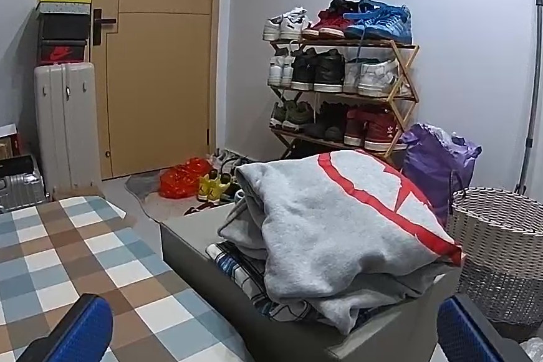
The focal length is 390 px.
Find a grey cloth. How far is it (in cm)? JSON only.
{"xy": [344, 235], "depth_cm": 40.8}
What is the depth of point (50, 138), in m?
1.40
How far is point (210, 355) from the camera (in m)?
0.40
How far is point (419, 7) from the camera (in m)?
1.30
